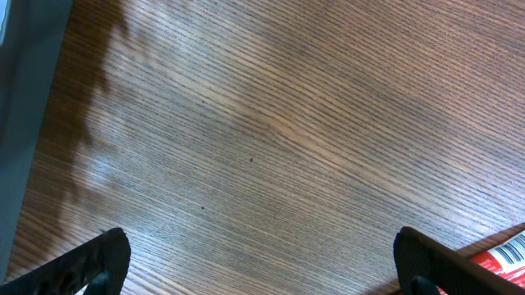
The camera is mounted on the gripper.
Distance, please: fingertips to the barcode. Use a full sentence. The Euclidean distance from the gripper fingertips to the barcode is 16.3 cm.
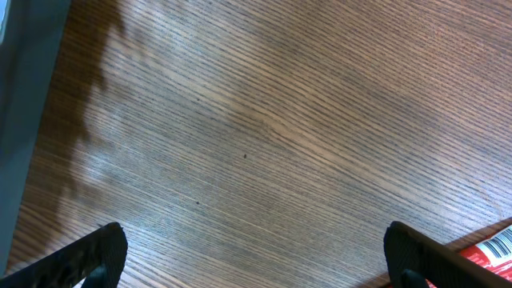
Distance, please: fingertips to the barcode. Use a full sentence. The Euclidean distance from the gripper fingertips to the barcode is 16.3 cm.
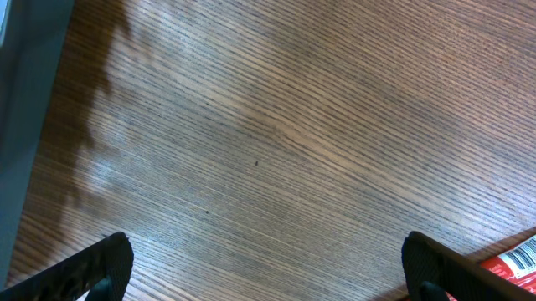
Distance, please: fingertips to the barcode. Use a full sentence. The Euclidean distance from the gripper fingertips to the barcode is 16.2 cm.
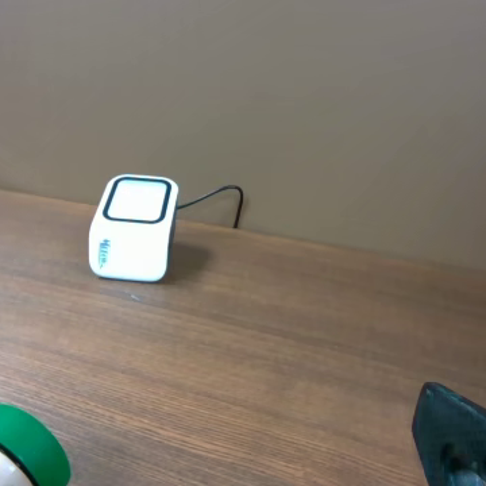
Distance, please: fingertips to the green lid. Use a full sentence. The Euclidean distance from the gripper fingertips to the green lid is 17.8 cm.
